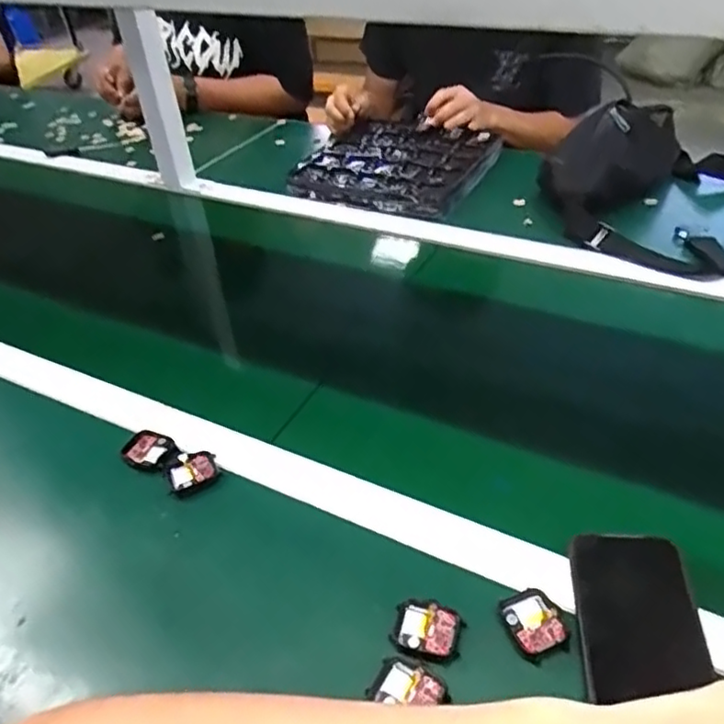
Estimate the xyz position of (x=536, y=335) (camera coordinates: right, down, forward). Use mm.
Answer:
(353, -53, 1324)

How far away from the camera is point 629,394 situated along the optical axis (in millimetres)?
1185

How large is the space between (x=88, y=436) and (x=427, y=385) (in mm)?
905

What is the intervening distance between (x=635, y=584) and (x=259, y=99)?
117.0 centimetres

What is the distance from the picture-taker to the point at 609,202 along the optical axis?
2.924 feet

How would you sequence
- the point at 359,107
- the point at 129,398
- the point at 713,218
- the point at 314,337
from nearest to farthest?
the point at 129,398, the point at 713,218, the point at 359,107, the point at 314,337

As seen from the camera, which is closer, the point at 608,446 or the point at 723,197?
the point at 723,197

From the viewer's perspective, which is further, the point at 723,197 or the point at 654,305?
the point at 654,305

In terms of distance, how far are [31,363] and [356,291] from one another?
710 millimetres

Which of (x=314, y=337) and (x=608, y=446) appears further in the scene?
(x=314, y=337)

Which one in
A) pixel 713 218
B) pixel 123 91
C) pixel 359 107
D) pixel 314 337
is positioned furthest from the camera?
pixel 314 337

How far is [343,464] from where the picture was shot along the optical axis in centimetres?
63.0

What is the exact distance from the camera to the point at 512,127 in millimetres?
1186

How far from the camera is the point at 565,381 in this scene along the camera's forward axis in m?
1.30

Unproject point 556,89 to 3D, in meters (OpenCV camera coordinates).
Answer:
(0.374, -0.524, 1.257)

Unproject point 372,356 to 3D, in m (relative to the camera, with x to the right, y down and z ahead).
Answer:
(0.025, -0.012, 1.535)

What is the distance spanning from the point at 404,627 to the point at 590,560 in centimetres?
14.3

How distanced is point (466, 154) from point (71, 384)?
681mm

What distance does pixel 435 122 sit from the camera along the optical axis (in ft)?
3.62

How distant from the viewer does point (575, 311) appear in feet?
4.16

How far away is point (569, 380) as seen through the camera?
1291mm

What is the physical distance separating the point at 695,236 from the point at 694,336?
1.207 feet

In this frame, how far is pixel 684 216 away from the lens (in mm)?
920
